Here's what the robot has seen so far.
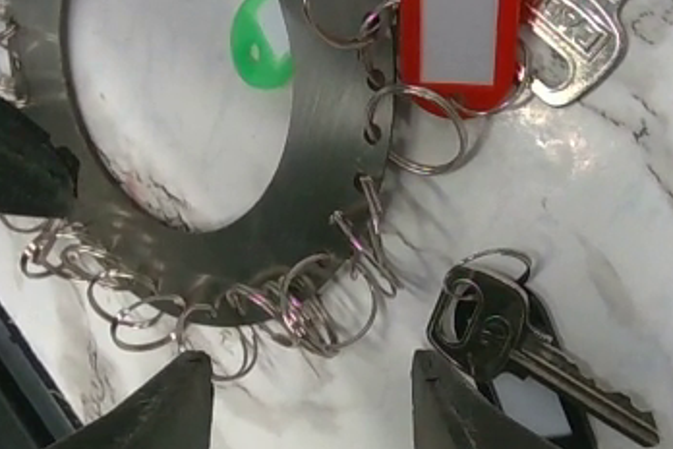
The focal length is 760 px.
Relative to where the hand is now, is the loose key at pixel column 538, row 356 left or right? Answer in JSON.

{"answer": "right"}

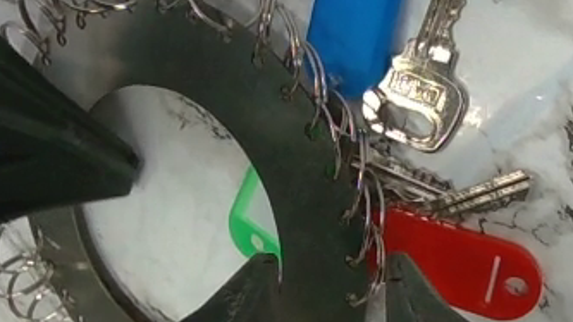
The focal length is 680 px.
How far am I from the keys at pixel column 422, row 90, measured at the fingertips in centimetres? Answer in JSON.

{"answer_cm": 5.0}

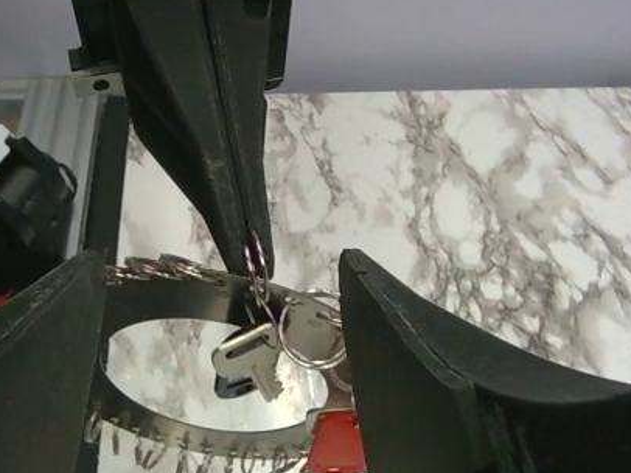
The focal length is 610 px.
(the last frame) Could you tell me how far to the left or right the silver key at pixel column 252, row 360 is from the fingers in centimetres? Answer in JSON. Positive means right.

{"right_cm": 0.9}

